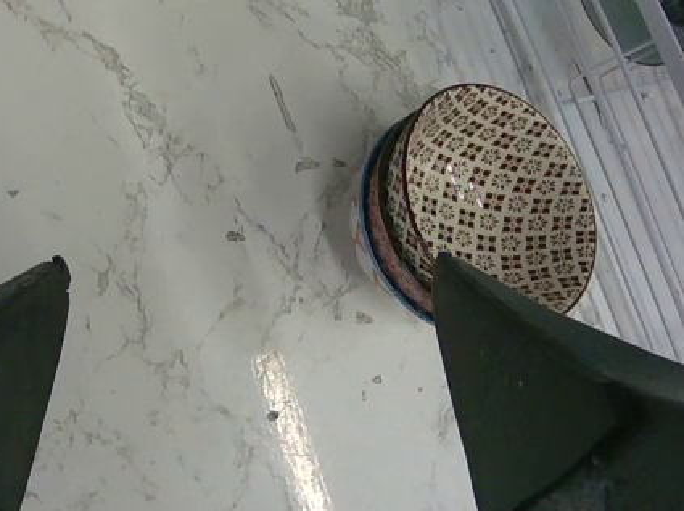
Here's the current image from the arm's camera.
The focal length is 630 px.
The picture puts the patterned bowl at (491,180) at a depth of 342 millimetres.
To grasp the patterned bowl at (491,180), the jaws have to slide right.
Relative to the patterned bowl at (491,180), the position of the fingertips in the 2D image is lower.
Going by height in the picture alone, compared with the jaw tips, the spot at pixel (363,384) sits lower.
